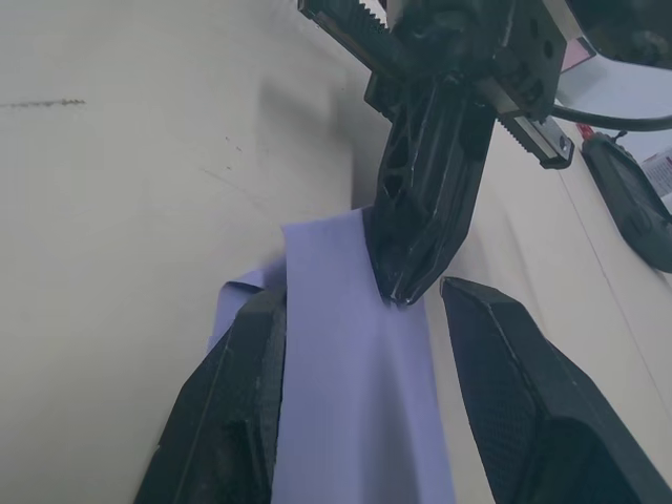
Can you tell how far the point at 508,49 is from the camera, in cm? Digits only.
11.0
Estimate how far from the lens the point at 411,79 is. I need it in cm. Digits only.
13.3
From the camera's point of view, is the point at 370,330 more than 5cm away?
yes
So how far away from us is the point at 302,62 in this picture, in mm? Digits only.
185
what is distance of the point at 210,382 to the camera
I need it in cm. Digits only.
6.5
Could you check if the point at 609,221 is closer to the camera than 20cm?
no
